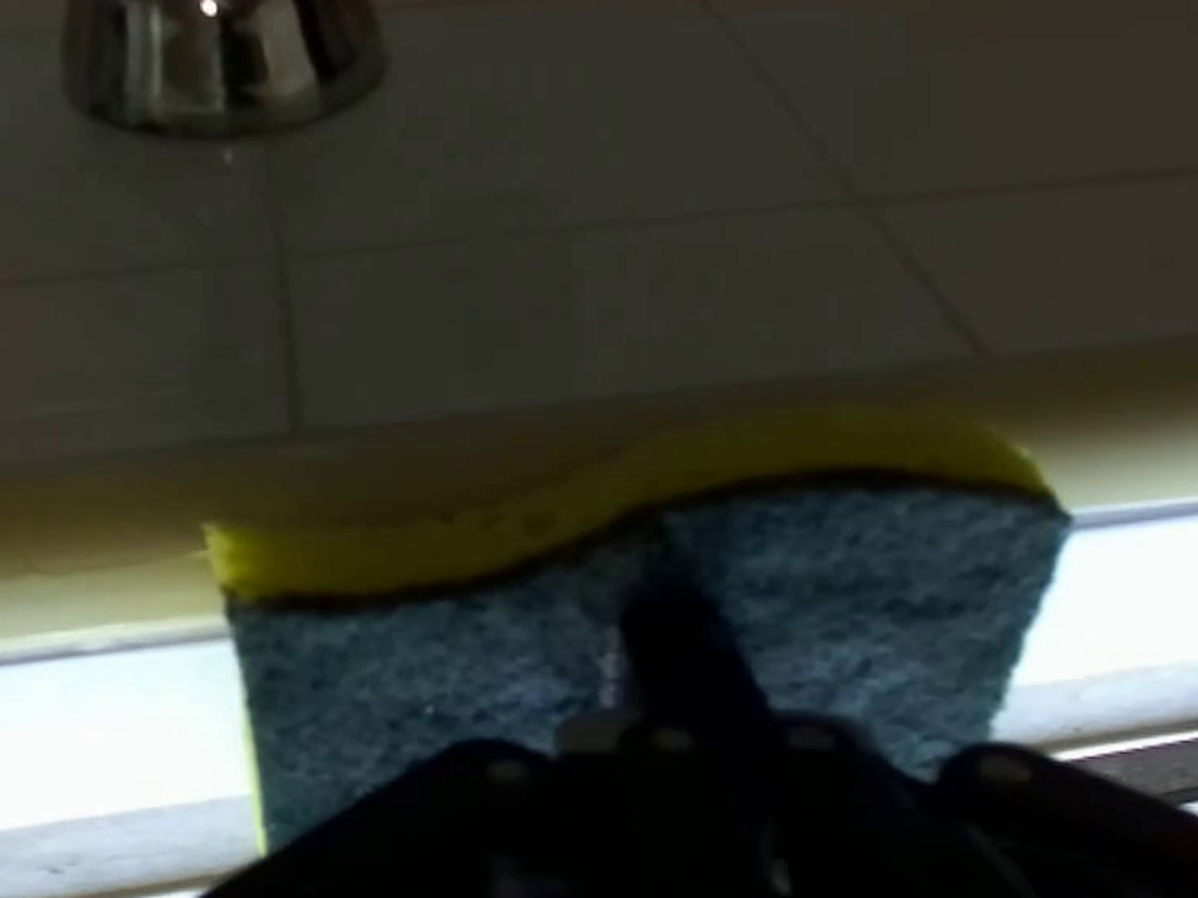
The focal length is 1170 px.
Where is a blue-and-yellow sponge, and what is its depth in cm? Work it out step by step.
Location: (854, 605)
Opposite edges: (238, 664), (1056, 567)
Size in pixels = √((1056 − 238)² + (664 − 567)²) = 824 px
True size ≈ 11.2 cm
Depth = focal length × true size / size in pixels = 1170 × 11.2 / 824 = 15.9 cm
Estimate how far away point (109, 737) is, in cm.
18.6
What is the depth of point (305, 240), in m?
0.21
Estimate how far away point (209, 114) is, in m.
0.24
